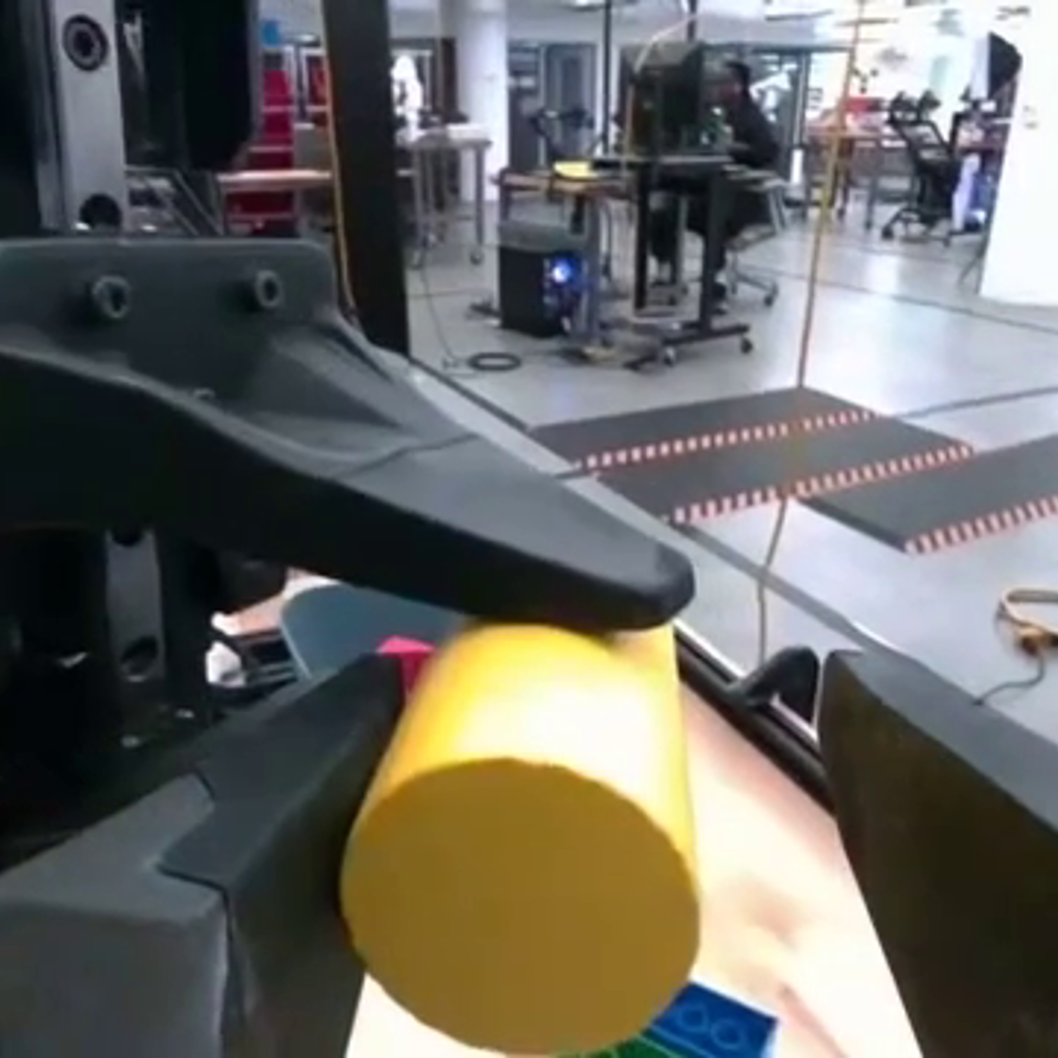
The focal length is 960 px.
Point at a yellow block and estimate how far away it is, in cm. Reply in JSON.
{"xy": [521, 900], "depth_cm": 7.2}
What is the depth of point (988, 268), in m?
5.643
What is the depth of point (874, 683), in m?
0.095
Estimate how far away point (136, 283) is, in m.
0.114
